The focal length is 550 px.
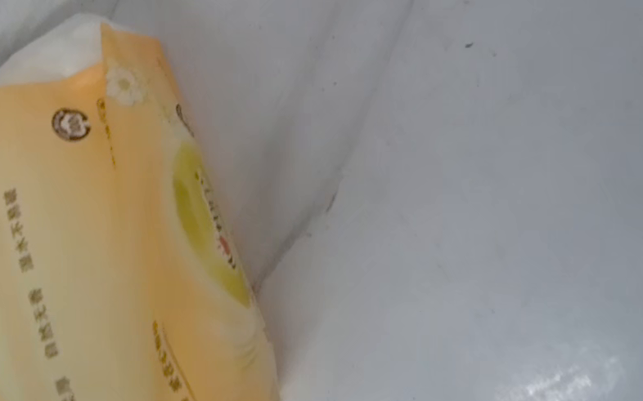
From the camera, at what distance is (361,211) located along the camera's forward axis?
0.199 metres

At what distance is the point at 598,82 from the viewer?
0.636 feet

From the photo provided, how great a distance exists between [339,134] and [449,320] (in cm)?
6.9

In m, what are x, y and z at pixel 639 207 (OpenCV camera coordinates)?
(0.097, 0.001, 0.197)

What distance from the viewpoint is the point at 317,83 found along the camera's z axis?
196 mm

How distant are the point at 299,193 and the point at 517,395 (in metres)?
0.095

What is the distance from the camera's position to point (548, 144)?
0.642ft

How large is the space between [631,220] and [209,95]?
0.144 m

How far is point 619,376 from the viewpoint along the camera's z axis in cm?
20.4

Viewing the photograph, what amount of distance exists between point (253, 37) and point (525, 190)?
0.341ft

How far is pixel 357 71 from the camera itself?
0.195 meters

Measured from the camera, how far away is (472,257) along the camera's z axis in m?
0.200

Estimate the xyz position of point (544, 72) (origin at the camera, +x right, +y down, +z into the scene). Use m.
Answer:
(0.070, -0.040, 0.194)

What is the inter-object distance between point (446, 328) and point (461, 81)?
78mm

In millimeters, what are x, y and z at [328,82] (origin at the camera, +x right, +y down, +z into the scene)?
(1, -39, 196)

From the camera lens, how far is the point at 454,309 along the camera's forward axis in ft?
0.663

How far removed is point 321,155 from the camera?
19.8 centimetres

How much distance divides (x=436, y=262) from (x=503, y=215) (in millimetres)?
26
